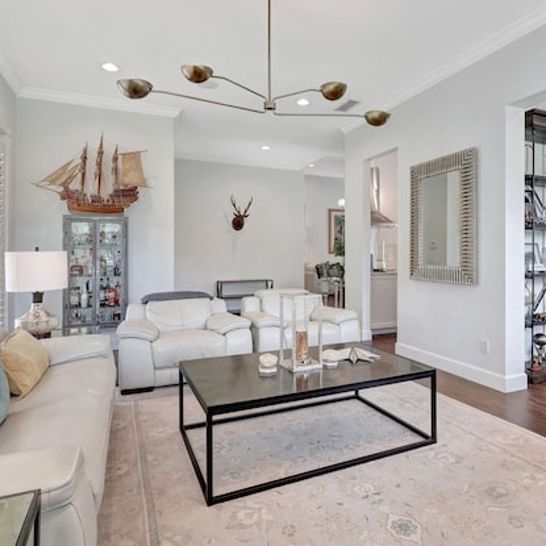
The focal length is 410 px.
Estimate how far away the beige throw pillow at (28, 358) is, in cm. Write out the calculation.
Edge pixels: (19, 328), (19, 397)
Physical size ≈ 36.8 cm
Size in the image = 397 - 328 = 69 px
Distance = focal length × physical size / size in the image = 410 × 36.8 / 69 = 218.7 cm
